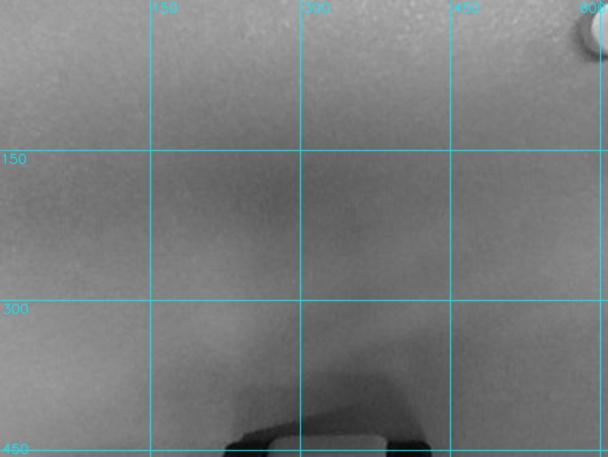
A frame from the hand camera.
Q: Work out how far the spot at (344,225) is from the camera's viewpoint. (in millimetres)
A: 149
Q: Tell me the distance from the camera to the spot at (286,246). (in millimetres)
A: 151
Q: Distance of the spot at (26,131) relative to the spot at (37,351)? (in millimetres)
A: 42
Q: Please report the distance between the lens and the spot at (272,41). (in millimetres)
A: 143
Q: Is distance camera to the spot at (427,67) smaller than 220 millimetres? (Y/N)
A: Y
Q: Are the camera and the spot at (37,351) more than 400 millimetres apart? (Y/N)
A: N
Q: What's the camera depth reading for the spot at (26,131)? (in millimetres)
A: 152
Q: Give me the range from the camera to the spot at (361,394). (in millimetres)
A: 155
